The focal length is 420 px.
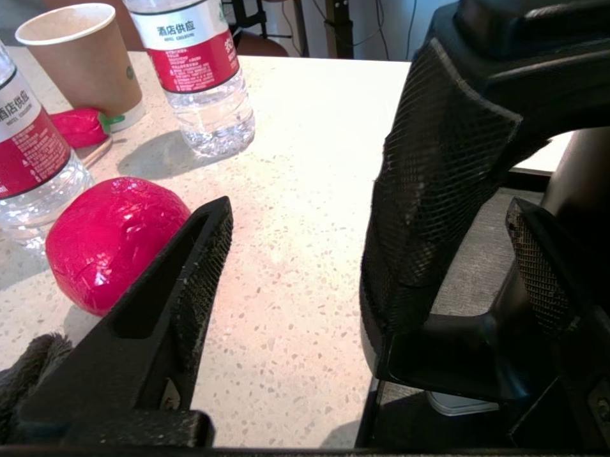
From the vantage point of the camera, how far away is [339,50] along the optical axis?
1.255 meters

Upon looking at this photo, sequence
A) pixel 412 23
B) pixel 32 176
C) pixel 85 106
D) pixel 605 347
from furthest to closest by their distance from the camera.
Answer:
pixel 412 23 > pixel 85 106 > pixel 32 176 > pixel 605 347

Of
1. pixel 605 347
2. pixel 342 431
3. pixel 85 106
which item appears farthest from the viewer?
pixel 85 106

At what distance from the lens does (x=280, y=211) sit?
30.9cm

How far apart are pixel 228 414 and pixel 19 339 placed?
0.146 meters

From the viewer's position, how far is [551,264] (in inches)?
3.66

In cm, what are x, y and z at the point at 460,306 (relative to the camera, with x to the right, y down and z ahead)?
(8.9, 4.4, 22.9)

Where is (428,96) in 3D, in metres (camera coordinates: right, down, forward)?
(0.024, -0.025, 0.077)

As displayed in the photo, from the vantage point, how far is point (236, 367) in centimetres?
22.9

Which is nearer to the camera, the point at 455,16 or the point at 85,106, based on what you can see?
the point at 455,16

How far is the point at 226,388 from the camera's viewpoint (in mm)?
222

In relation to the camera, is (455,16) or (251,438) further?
(251,438)

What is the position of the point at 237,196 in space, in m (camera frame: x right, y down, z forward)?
(-0.052, -0.025, 0.326)

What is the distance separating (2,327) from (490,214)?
0.322 m

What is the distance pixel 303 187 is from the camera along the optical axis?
0.323 metres

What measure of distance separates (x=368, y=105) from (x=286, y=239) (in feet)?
0.577

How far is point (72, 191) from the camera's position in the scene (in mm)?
286

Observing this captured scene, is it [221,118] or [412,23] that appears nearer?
[221,118]

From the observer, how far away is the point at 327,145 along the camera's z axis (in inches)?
14.00

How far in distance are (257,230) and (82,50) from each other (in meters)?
0.217

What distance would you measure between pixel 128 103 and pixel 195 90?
0.395 ft

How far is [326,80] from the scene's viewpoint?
1.431 ft

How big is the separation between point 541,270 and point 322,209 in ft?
0.694
